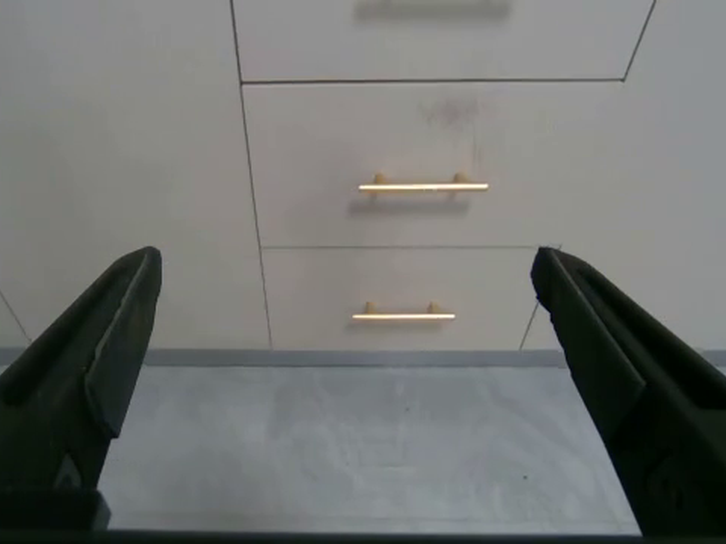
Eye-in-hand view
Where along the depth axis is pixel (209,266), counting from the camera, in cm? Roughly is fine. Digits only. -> 65
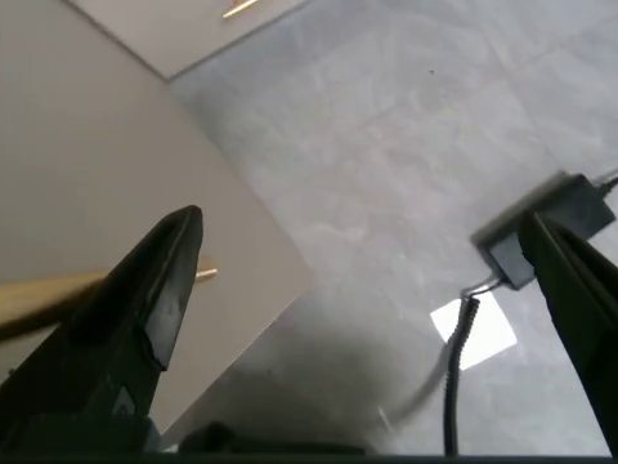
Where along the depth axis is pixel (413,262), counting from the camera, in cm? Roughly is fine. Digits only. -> 69
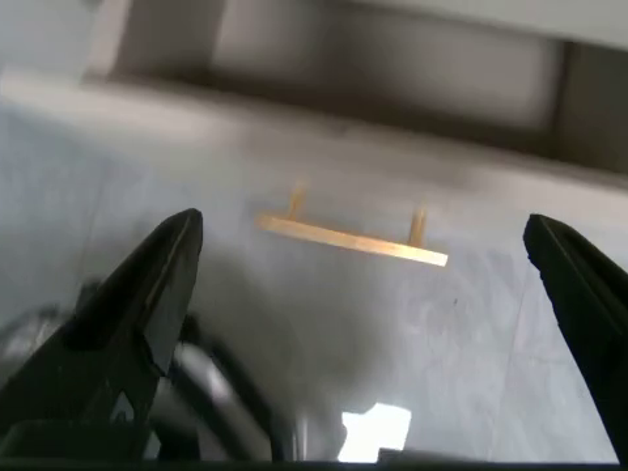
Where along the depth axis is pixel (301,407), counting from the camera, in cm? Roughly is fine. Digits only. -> 72
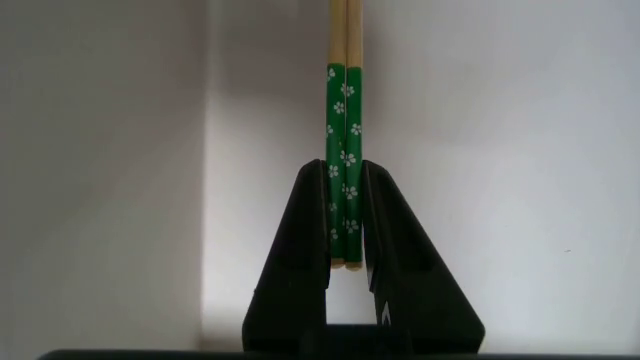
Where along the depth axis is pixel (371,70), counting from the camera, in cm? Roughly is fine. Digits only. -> 18
